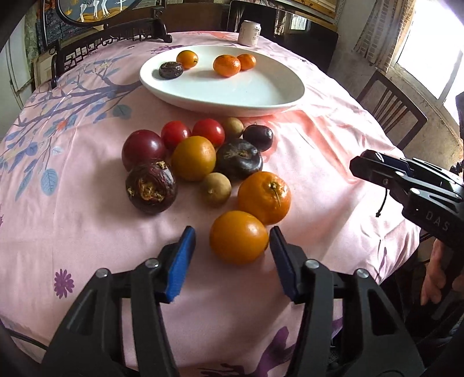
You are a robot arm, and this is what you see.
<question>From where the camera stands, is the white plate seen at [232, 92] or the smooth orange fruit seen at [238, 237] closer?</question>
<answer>The smooth orange fruit.</answer>
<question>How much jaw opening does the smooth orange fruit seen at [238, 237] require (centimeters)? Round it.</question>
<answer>4 cm.</answer>
